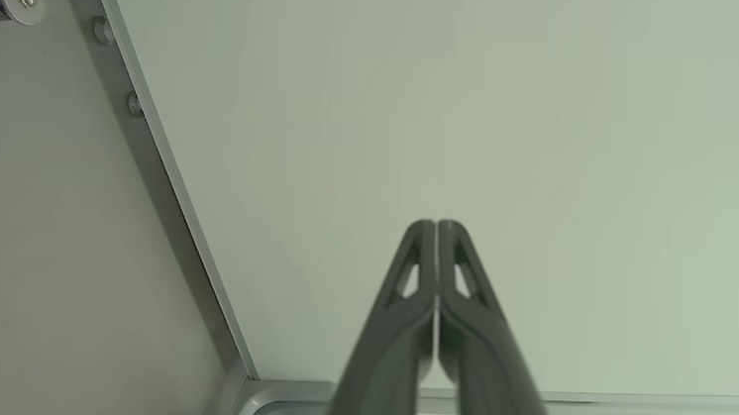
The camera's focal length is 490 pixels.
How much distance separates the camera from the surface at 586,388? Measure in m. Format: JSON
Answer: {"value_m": 0.757}
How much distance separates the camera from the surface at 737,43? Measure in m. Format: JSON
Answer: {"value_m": 0.456}
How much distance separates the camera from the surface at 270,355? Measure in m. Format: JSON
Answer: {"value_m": 0.873}
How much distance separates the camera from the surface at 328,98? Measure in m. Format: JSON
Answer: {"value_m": 0.604}
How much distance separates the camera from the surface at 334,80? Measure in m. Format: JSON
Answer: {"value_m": 0.590}
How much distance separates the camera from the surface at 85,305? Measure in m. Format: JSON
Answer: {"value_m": 0.640}
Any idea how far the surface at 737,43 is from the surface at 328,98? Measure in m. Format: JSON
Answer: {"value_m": 0.453}
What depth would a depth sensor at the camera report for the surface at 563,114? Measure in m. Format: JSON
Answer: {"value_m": 0.546}
